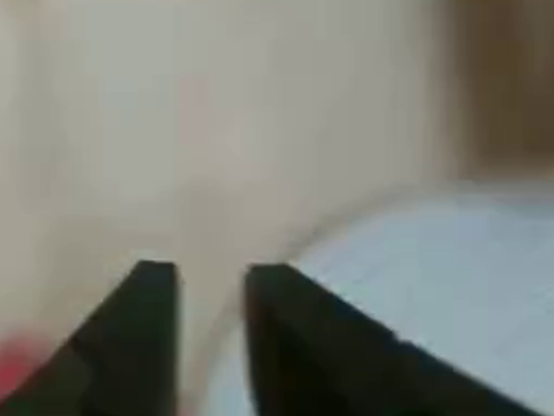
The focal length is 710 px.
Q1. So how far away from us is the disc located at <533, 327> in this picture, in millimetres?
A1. ~257 mm

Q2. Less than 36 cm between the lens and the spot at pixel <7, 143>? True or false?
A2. true

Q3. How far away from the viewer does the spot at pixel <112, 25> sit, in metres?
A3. ~0.232 m

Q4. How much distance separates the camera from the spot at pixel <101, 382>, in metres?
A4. ~0.065 m

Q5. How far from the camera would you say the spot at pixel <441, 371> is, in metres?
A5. ~0.074 m

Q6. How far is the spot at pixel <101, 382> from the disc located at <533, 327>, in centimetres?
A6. ~21.7 cm

